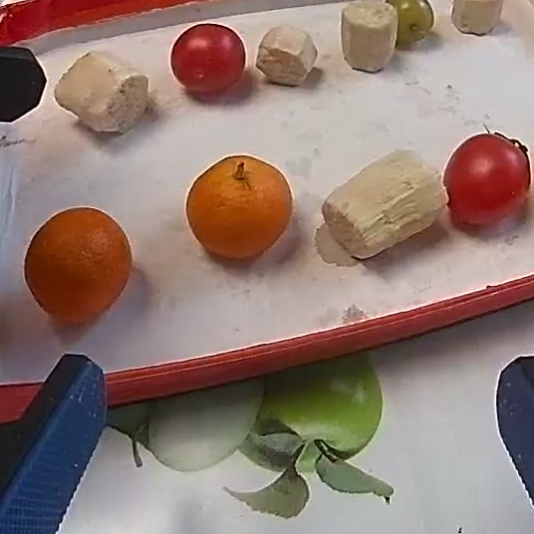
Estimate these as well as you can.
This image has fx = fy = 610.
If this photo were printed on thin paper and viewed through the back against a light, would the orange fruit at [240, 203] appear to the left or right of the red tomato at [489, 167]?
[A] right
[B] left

A

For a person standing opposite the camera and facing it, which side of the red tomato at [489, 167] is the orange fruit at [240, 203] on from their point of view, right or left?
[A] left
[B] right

B

